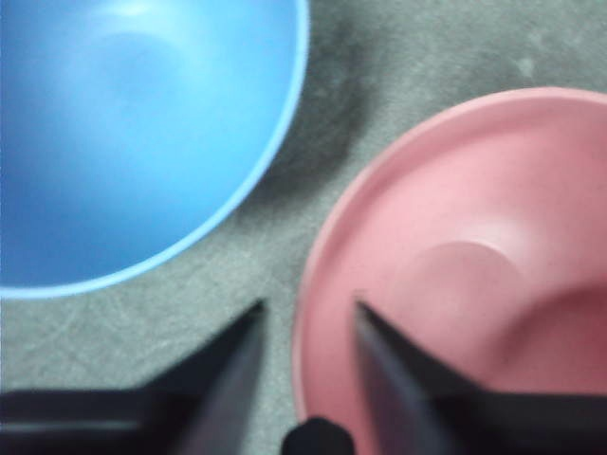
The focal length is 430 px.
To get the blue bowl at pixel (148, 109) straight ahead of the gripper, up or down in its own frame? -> up
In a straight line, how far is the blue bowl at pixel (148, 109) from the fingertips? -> 115 millimeters
